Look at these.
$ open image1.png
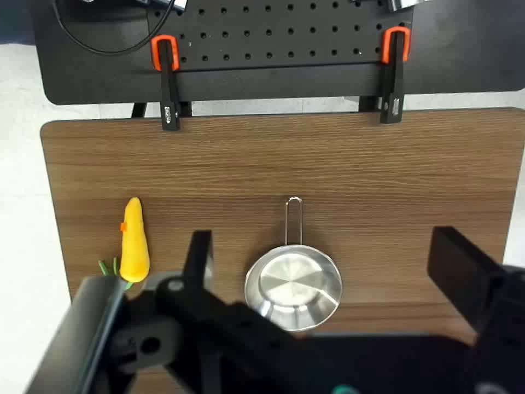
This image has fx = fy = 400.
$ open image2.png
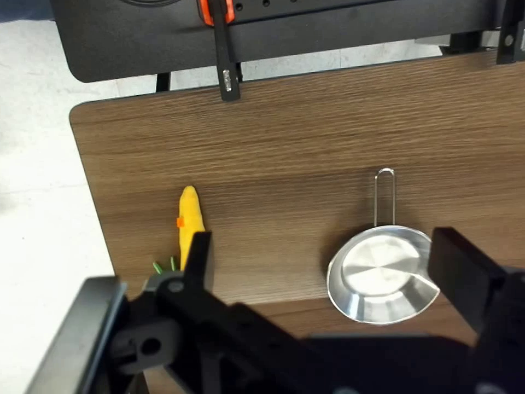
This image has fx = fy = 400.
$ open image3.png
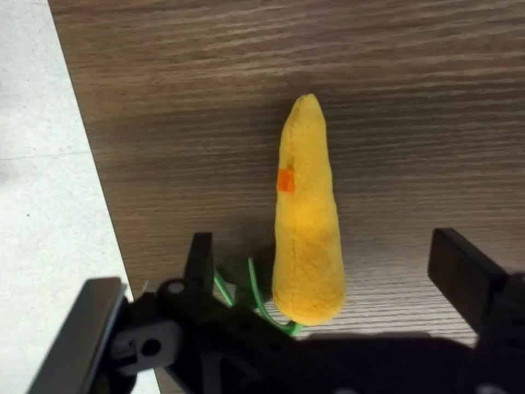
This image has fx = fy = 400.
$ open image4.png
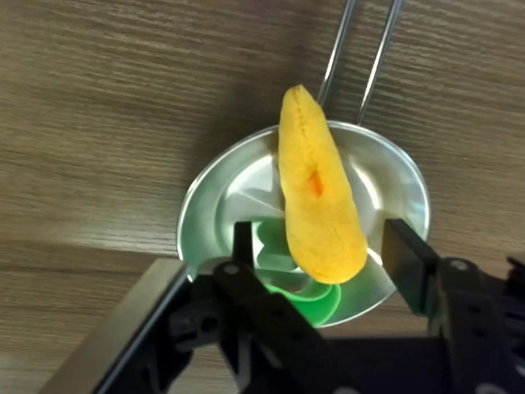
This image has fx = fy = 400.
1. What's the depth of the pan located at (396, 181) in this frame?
0.21 metres.
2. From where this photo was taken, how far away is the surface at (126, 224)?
0.24 metres.
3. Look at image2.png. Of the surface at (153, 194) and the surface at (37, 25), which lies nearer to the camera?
The surface at (153, 194).
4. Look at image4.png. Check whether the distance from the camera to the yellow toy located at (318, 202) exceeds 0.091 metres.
Yes.
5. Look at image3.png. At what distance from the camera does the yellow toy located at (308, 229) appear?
0.17 metres.
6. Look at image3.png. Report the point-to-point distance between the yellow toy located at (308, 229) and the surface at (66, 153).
0.97 metres.
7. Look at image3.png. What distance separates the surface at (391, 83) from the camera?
0.19 metres.
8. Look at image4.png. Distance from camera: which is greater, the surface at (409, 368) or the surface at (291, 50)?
The surface at (291, 50).
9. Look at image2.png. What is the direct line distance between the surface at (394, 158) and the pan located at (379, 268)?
0.14 metres.
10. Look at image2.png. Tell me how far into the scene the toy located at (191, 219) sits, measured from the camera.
0.43 metres.
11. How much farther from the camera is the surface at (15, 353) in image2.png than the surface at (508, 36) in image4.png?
1.29 metres.
